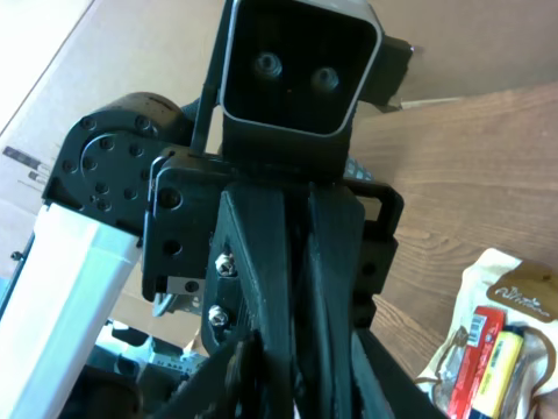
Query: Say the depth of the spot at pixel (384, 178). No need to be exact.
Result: 76 centimetres
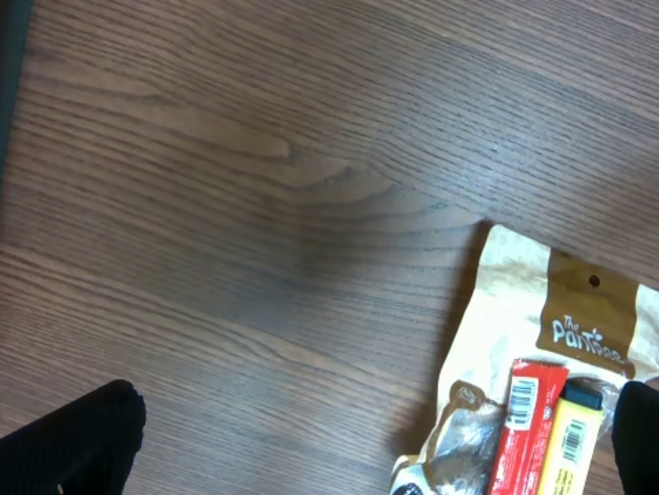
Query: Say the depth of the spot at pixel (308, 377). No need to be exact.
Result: 31 centimetres
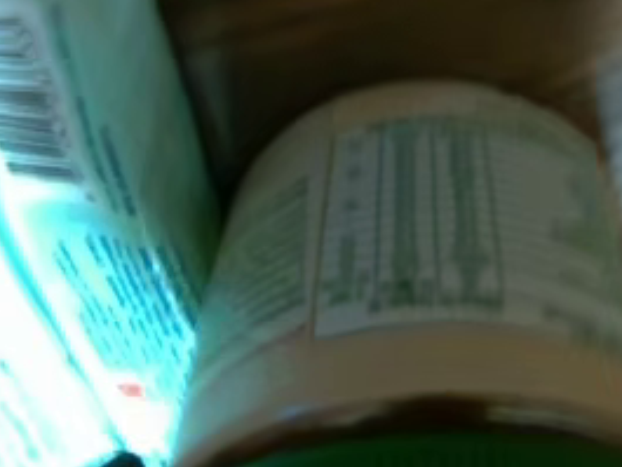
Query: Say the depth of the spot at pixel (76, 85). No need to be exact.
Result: 10 centimetres
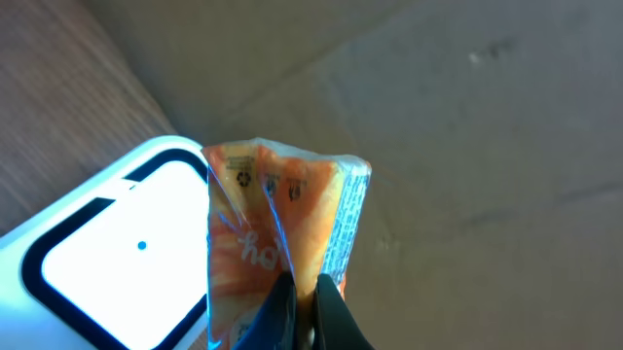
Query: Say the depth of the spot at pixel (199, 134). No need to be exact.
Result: 27 centimetres
